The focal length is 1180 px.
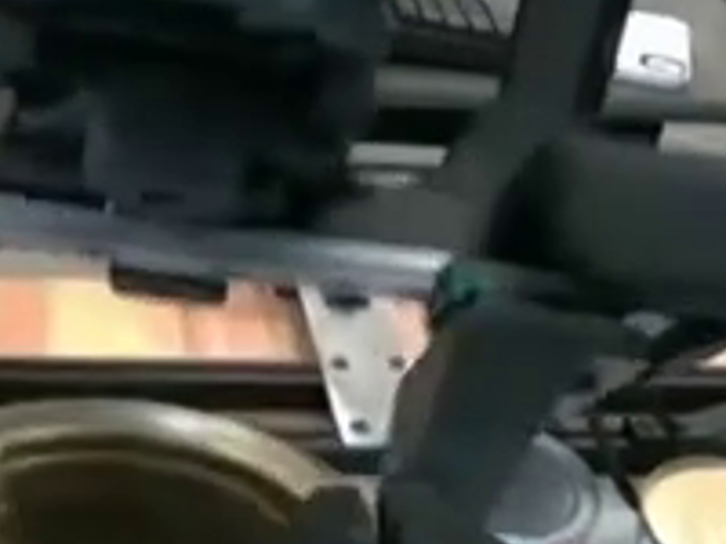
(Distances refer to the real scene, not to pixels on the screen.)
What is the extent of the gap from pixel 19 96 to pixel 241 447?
6.2cm

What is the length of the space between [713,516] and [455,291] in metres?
0.370

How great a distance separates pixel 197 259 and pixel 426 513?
0.094 metres

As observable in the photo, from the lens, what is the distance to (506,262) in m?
0.189

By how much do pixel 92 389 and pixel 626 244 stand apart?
439mm

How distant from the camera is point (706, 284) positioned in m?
0.169

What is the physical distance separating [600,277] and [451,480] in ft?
0.122

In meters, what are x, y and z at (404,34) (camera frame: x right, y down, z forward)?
(0.028, -0.172, 0.870)

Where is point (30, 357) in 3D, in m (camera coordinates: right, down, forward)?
(-0.168, 0.043, 0.580)

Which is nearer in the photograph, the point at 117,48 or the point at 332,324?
the point at 117,48

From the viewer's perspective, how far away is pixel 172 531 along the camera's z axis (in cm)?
16.9

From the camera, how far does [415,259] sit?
0.617ft

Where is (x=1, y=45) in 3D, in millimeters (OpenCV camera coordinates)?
(-50, -31, 161)

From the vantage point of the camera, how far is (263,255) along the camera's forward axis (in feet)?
0.606

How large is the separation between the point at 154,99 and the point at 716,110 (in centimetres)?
81.8

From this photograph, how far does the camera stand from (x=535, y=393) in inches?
6.75

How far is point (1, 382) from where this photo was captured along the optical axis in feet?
1.834

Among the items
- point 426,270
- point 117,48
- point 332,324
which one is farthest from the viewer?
point 332,324

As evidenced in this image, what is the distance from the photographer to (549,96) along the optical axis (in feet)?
1.611

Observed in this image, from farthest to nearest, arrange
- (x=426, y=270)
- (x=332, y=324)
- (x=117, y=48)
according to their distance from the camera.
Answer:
(x=332, y=324)
(x=426, y=270)
(x=117, y=48)

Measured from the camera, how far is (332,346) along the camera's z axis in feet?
2.030
